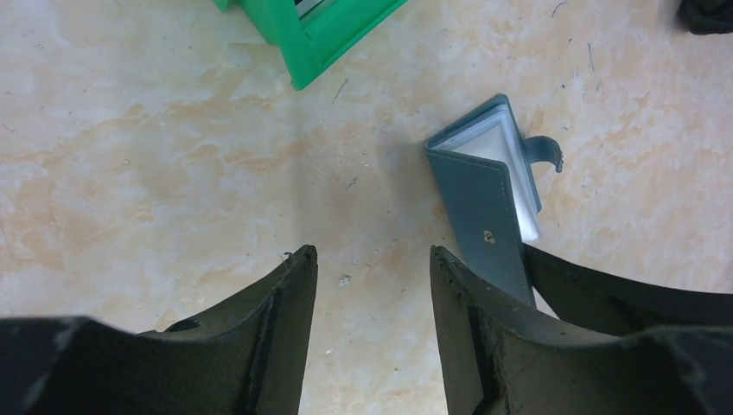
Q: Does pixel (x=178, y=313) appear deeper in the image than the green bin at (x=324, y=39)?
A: yes
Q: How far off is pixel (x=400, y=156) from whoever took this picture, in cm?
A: approximately 24.8 cm
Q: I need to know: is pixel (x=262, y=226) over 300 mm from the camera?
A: no
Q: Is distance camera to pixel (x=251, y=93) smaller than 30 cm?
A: yes
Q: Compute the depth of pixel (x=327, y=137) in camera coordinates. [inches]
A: approximately 8.8 in
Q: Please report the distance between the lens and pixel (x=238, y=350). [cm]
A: approximately 6.3 cm
